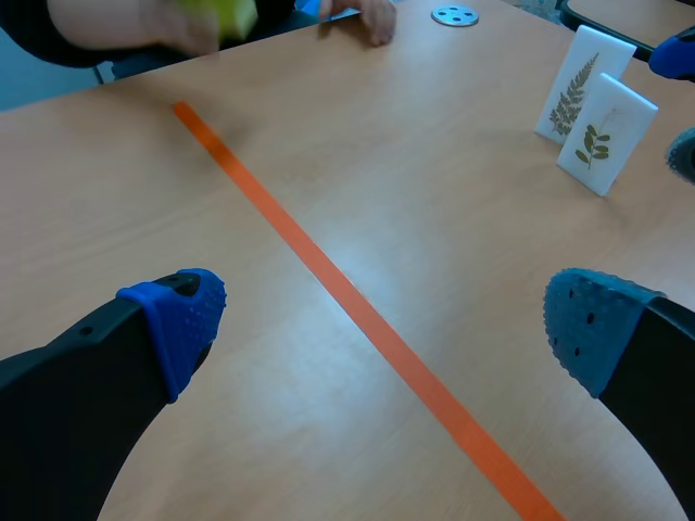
(1) How far into the scene is the point at column 382, row 280, counting from the camera?
A: 10 cm
B: 15 cm
C: 35 cm
D: 23 cm
Solution: C
(2) From where the camera sits, does the point at column 495, row 213 lie nearer than the point at column 543, row 330?
A: No
B: Yes
Solution: A
(3) Find the real distance, not the image one, between the point at column 495, row 213 and the point at column 114, row 263.
A: 34 cm
B: 19 cm
Solution: A
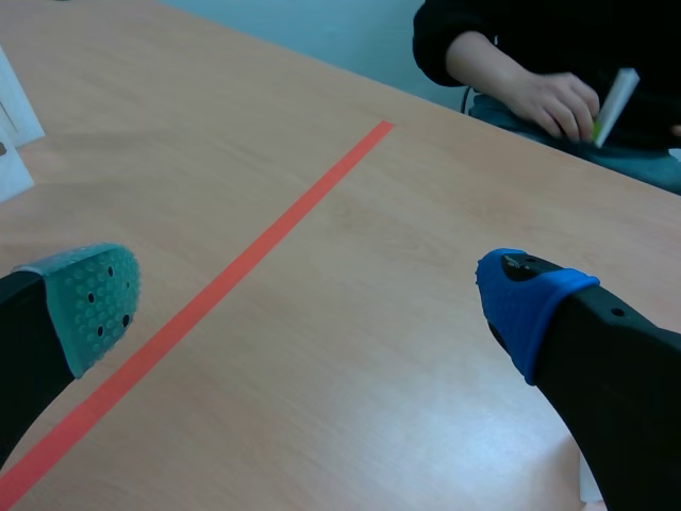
(4) How far into the scene is the point at column 294, row 242, counting from the camera?
A: 24 cm
B: 42 cm
C: 14 cm
Solution: B
(5) Find the real distance, not the image one, between the point at column 610, row 163 and the point at column 486, row 148.
A: 35 cm
B: 20 cm
C: 12 cm
Solution: A
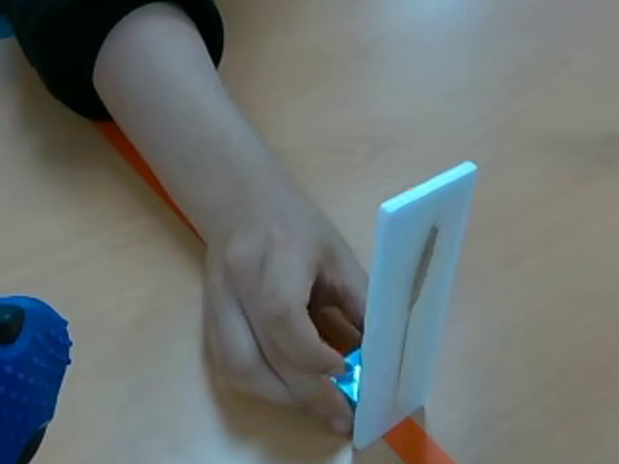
(6) How far into the scene is the point at column 404, row 352, counting from the camera?
A: 47 cm
B: 95 cm
C: 33 cm
D: 66 cm
Solution: C
(7) Find the real distance, not the image one, between the point at column 71, row 46 and the point at column 518, row 42.
A: 11 cm
B: 6 cm
C: 39 cm
D: 21 cm
Solution: C
